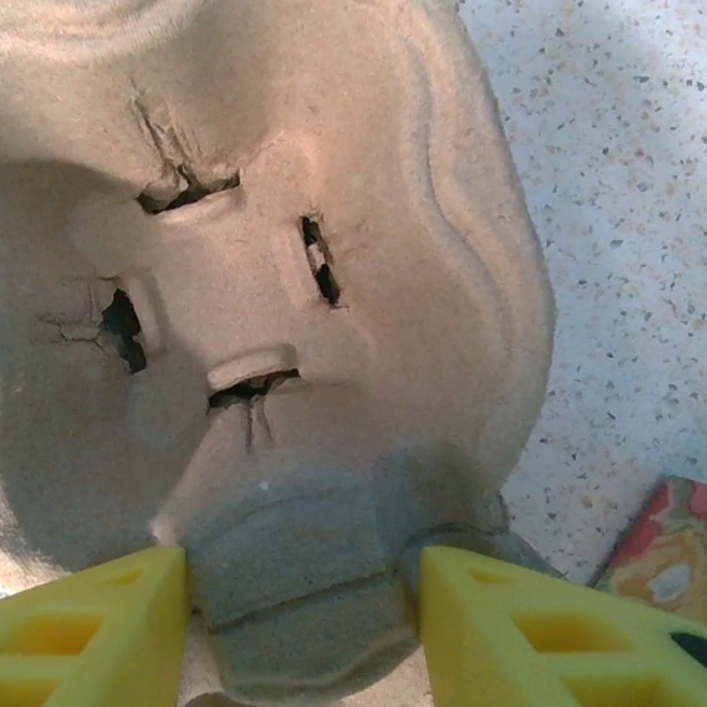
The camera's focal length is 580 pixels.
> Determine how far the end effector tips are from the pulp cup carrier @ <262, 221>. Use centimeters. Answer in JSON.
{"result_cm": 8.0}
